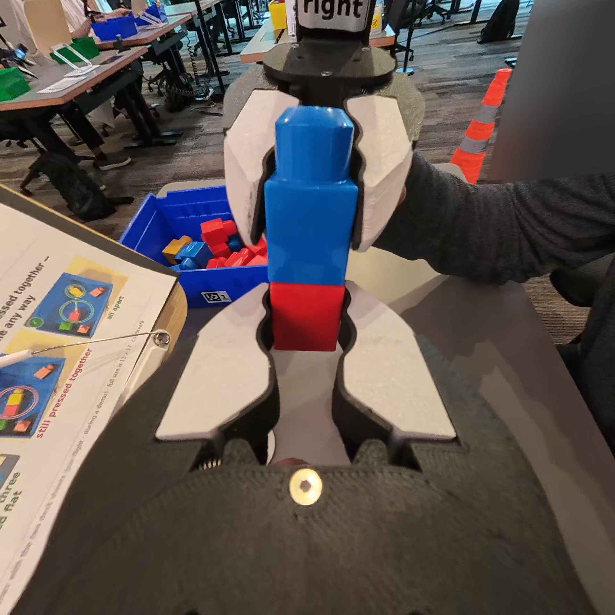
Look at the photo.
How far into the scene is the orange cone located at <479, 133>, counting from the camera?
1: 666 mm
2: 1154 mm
2
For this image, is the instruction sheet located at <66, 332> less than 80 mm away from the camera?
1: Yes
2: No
2
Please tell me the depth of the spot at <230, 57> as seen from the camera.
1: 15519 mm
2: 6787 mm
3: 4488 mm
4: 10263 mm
3
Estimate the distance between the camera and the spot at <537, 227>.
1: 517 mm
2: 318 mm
2
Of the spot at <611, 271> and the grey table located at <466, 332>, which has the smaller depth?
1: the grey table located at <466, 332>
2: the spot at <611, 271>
2
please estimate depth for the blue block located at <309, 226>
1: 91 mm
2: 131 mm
1
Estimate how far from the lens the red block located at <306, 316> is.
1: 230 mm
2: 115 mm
2
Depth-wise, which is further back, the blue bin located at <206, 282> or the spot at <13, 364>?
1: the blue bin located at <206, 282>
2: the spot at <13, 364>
1
